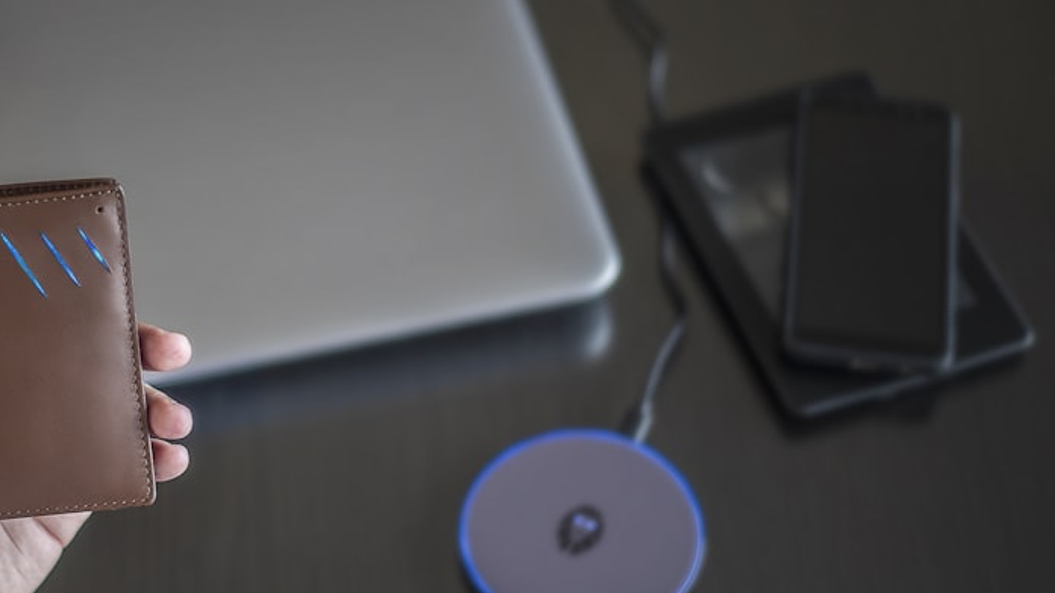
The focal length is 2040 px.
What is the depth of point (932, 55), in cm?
92.1
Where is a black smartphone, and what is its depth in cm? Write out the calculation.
Location: (873, 234)
Edge pixels: (870, 367), (873, 97)
Size in the image = √((873 − 870)² + (367 − 97)²) = 270 px
Real size ≈ 10.9 cm
Distance from the camera = focal length × real size ÷ size in the image = 2040 × 10.9 ÷ 270 = 82.4 cm
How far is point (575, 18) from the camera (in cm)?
95.2
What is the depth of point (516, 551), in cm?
78.0
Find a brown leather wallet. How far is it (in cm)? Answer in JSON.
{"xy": [15, 349], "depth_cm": 71.4}
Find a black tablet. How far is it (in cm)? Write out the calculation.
Location: (754, 249)
Edge pixels: (657, 128), (945, 376)
Size in the image = √((945 − 657)² + (376 − 128)²) = 380 px
Real size ≈ 15.9 cm
Distance from the camera = focal length × real size ÷ size in the image = 2040 × 15.9 ÷ 380 = 85.4 cm
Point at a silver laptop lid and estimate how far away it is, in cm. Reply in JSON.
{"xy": [184, 93], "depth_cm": 86.5}
